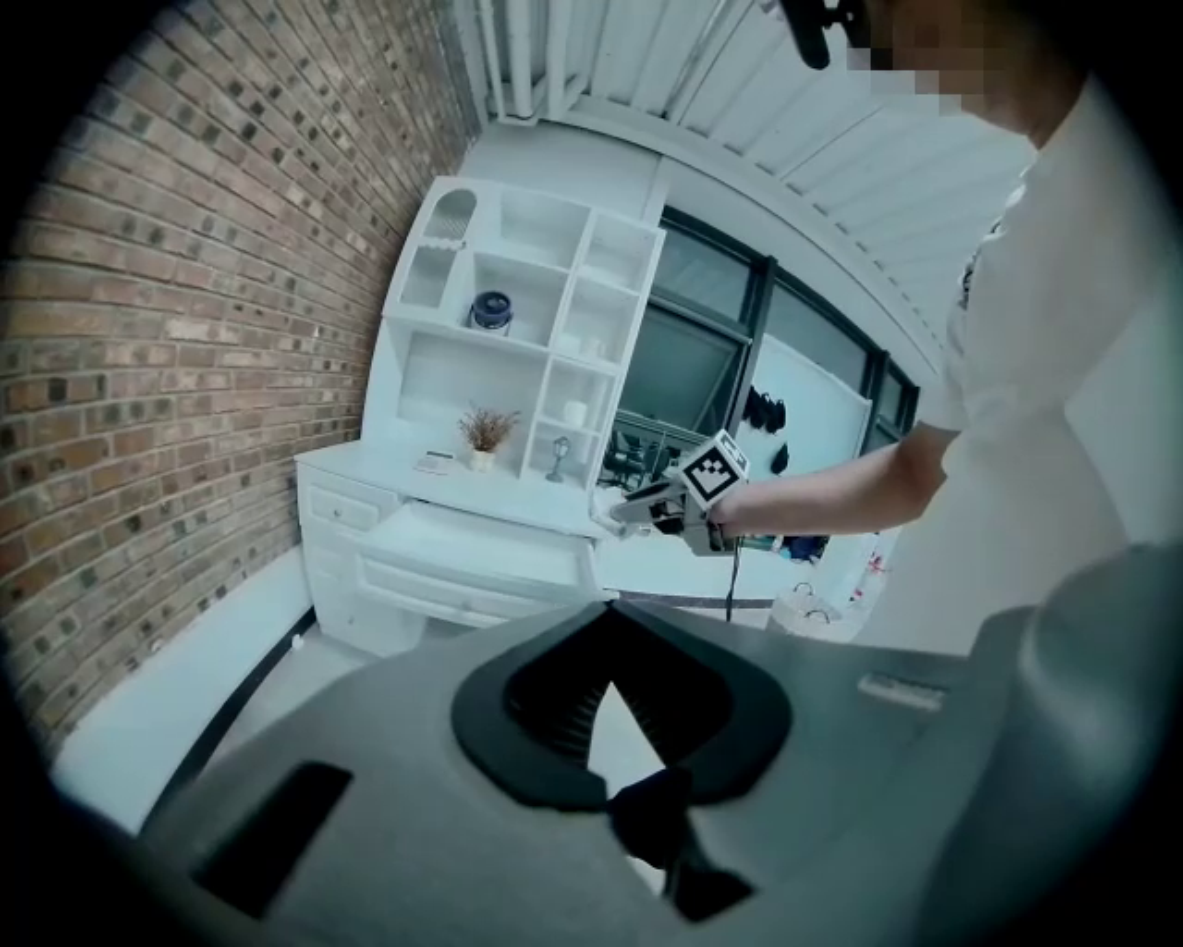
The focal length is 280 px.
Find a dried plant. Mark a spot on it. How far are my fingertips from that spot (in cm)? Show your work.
Where the fingertips would meet: pixel (616, 597), depth ≈ 11.0 cm
Dried plant: pixel (487, 430), depth ≈ 100.3 cm
Ahead = object depth - fingertip depth = 100.3 - 11.0 = 89.3 cm
Right of the fingertips ≈ -42.2 cm
Down from the fingertips ≈ -19.9 cm
Straight-line distance = √(ahead² + right² + down²) = √(89.3² + (-42.2)² + (-19.9)²) = 100.8 cm
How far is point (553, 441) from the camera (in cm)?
123.8
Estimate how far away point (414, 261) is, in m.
0.83
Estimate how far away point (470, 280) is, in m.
0.94
